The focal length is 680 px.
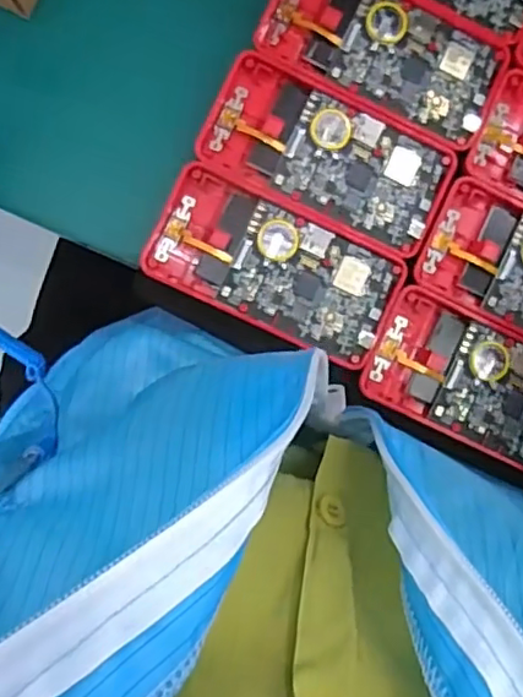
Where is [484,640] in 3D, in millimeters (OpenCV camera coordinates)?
(62, 81, 187)

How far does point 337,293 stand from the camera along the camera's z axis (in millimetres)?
344

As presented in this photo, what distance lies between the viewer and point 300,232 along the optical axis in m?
0.342

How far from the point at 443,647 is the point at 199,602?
74 millimetres

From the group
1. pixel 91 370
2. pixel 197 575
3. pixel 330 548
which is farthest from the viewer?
pixel 91 370

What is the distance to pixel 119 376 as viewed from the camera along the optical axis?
1.071ft

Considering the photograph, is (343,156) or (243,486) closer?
(243,486)

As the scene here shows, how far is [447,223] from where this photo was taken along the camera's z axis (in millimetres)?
345

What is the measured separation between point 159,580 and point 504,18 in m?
0.323

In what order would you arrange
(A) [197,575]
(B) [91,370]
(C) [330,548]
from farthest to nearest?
(B) [91,370] > (C) [330,548] > (A) [197,575]

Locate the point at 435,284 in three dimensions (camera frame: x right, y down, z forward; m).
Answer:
(0.090, -0.033, 0.344)

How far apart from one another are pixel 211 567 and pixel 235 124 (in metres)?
0.240

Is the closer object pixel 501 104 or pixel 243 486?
pixel 243 486

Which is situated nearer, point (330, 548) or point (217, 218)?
point (330, 548)

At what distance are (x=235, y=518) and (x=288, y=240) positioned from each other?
0.189 m

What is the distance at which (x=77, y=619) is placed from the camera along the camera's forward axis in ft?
0.523

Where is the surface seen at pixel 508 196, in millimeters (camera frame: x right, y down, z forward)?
(128, -79, 339)

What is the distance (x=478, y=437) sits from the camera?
0.342 m

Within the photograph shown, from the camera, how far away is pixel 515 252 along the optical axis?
0.340 metres

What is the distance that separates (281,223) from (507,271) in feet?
0.391

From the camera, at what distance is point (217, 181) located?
1.144 ft

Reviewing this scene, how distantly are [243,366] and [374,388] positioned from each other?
97 mm

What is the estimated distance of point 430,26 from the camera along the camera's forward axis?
0.340 metres
